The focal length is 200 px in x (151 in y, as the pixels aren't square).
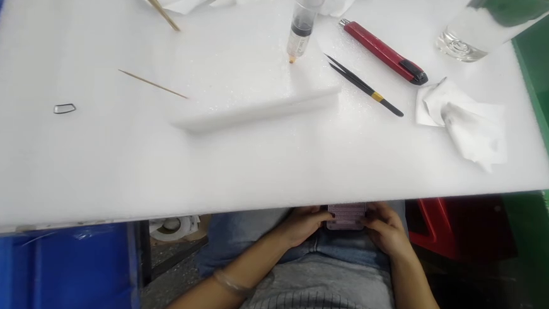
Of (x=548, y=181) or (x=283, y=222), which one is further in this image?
(x=283, y=222)

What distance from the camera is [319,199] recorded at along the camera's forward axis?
190mm

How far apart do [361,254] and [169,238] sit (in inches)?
28.04

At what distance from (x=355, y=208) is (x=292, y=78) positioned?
0.949 ft

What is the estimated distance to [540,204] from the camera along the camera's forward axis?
183mm

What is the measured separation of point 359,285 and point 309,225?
13.1 centimetres

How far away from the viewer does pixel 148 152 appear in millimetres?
225

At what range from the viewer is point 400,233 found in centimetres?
27.3

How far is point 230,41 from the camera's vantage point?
0.626ft

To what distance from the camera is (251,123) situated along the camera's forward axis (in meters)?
0.215

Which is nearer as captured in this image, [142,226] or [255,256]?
[255,256]

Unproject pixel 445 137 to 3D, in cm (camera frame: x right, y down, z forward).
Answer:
(17.9, -2.4, 17.6)

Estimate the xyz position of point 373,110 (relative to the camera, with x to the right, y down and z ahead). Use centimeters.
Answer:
(10.5, -6.2, 19.5)

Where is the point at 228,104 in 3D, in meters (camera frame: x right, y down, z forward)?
(-0.036, -0.056, 0.179)

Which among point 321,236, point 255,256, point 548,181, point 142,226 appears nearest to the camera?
point 548,181

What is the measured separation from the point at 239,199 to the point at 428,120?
0.220 meters

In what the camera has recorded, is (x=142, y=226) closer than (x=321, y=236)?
No

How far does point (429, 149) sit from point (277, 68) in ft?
0.597

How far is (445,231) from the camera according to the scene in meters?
0.440

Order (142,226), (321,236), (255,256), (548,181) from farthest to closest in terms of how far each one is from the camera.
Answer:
(142,226) → (321,236) → (255,256) → (548,181)

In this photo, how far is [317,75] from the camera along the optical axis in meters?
0.172

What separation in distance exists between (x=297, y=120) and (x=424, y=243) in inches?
25.89

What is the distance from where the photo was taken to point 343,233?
1.121 feet
